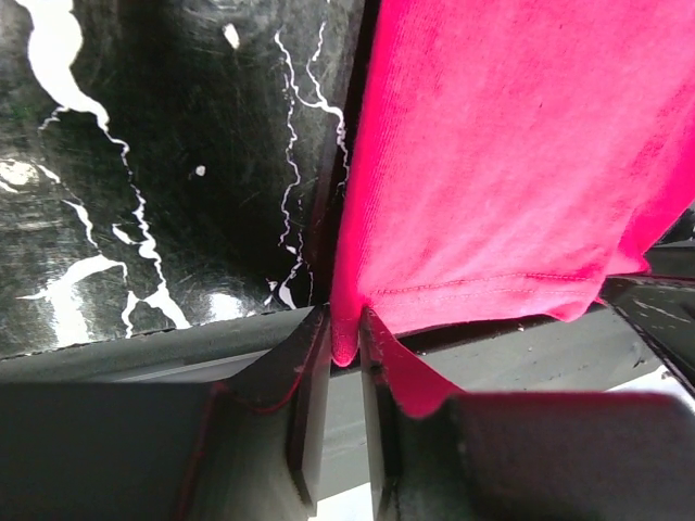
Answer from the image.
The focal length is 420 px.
Need depth of pixel (489, 325) from the camera. In mm, please. No need to be exact.
207 mm
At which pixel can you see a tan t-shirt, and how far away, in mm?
I can't find the tan t-shirt in this picture.
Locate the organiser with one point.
I don't see the organiser anywhere in the frame.
Tell me how far into the scene pixel (675, 237) sits, measured from the camera. In mm, please. No need to be exact.
222 mm
If I'm looking through this camera, how far away is the crimson t-shirt at (510, 163) in mm? No need to be exact.
129 mm
